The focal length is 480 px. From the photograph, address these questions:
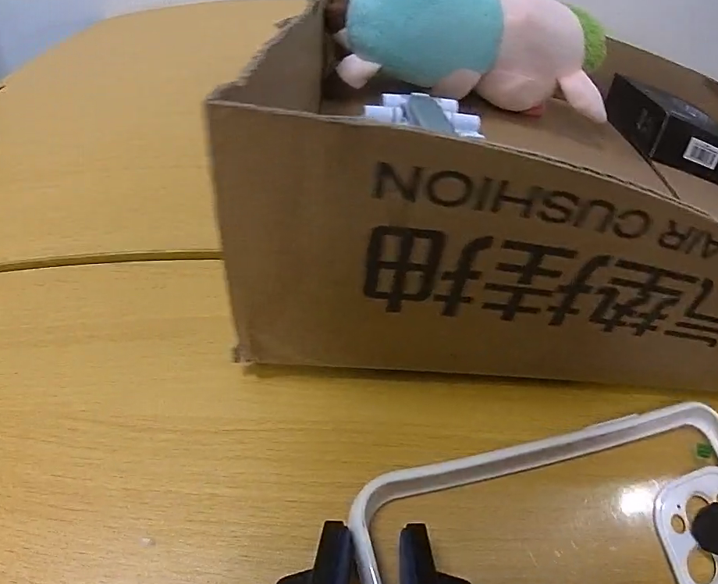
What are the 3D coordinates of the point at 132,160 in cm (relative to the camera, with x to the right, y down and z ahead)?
(-13.1, -8.4, 25.4)

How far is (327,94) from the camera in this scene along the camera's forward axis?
31.2 centimetres

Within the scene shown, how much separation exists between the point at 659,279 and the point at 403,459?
0.092 meters

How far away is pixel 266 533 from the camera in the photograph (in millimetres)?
115

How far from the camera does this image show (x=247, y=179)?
0.103m

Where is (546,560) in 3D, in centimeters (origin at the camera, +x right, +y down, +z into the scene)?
(5.4, 7.4, 11.3)

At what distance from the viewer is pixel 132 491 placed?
12.0 centimetres

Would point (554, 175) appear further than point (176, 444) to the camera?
No

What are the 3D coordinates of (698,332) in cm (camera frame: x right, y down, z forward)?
(11.2, 0.7, 13.1)

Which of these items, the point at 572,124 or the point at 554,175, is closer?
the point at 554,175

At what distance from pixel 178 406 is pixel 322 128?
0.099 metres

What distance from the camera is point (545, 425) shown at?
14.7cm

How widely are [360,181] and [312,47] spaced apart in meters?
0.181

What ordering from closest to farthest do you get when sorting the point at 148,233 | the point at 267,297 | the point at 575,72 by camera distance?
1. the point at 267,297
2. the point at 148,233
3. the point at 575,72

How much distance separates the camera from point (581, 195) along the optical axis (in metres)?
0.097

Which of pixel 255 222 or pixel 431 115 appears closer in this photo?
pixel 255 222

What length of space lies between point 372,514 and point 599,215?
0.320 ft

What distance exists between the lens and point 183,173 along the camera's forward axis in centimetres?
24.2

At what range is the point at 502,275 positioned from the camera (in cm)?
11.8

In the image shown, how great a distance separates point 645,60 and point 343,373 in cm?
44.2

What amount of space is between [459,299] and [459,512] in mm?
60

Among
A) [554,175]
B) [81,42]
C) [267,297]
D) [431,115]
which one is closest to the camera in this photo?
[554,175]

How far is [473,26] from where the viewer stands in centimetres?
26.6
